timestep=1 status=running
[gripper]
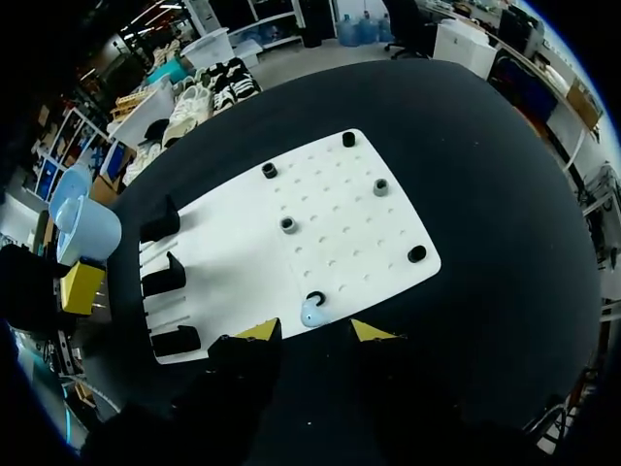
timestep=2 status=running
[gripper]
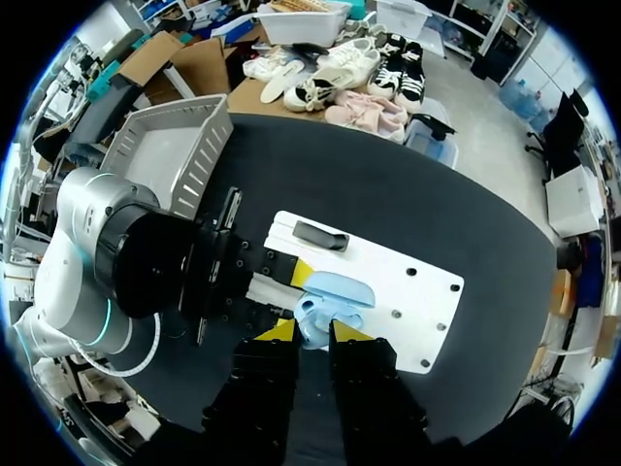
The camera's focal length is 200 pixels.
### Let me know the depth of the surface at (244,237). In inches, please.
That's 11.3 inches.

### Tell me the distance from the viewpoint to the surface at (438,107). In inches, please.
It's about 43.0 inches away.

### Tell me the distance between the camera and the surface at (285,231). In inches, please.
Approximately 10.8 inches.

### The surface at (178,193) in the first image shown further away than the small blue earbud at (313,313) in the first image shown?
yes

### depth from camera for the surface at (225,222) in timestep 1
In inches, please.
7.0 inches.

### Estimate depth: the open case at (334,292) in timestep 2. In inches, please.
Roughly 4.7 inches from the viewpoint.

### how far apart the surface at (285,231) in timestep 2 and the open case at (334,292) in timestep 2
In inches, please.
approx 6.7 inches

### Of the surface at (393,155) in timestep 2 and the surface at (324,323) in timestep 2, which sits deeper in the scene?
The surface at (393,155) in timestep 2, by depth.

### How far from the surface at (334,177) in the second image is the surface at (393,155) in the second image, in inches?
Approximately 4.2 inches.

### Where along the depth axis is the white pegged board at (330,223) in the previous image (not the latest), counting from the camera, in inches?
That's 6.3 inches.

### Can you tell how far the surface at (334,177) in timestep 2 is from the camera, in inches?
11.5 inches.

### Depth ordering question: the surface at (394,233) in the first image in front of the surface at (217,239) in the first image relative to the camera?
yes

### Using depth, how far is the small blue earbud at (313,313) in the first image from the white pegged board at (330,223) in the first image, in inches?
~2.9 inches

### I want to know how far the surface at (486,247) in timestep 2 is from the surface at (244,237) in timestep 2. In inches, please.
Best guess: 15.5 inches.

